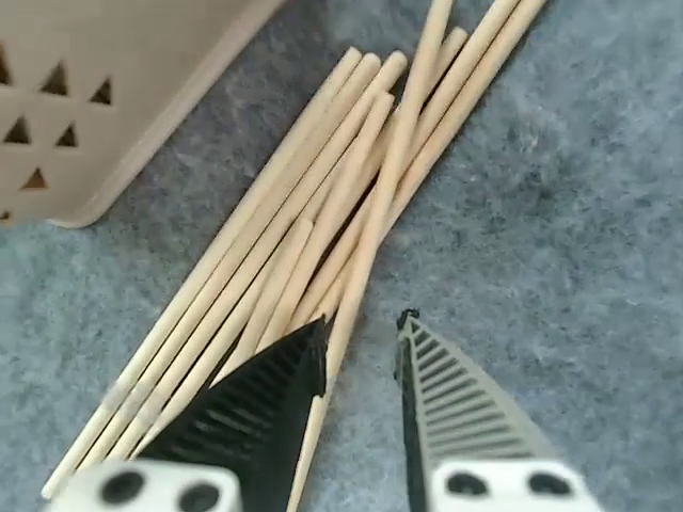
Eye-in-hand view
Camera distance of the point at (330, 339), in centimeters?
15.0 cm
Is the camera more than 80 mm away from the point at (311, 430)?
yep
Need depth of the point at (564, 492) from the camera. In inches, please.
2.8 in
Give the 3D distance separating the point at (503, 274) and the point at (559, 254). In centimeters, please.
1.6 cm
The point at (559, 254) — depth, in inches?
5.3 in
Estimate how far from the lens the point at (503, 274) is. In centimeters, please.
13.9 cm
